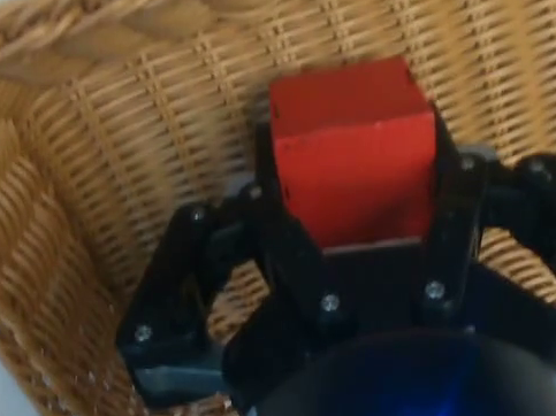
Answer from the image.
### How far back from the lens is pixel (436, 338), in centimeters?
Around 12.0 cm.

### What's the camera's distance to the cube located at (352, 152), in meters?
Around 0.199 m.

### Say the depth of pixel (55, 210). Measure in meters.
Around 0.270 m.

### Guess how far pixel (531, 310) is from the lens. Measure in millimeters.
Around 139 mm.

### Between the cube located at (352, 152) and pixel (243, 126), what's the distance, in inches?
Around 3.3 in.

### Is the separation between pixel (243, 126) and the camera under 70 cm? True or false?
True.

